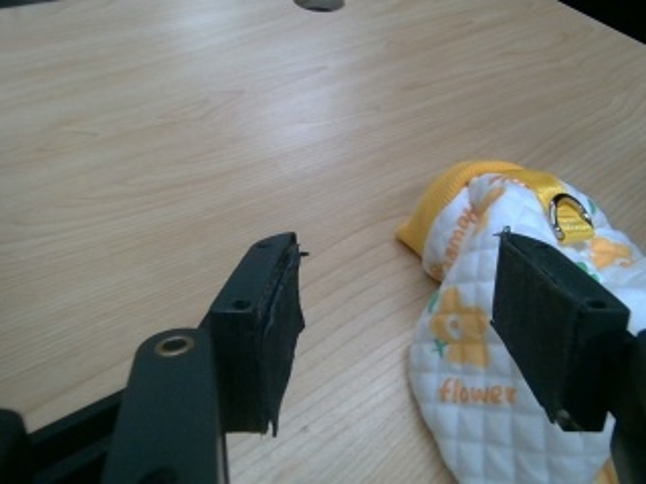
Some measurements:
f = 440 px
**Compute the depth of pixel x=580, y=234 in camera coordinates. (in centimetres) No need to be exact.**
About 16 cm.

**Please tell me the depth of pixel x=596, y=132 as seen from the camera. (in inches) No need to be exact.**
About 12 in from the camera.

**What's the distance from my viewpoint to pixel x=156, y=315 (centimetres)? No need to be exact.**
It's about 20 cm away.

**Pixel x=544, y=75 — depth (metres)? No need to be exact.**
Depth: 0.35 m.

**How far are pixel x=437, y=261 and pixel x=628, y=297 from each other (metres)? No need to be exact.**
Best guess: 0.08 m.

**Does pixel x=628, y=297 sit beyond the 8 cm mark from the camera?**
Yes.

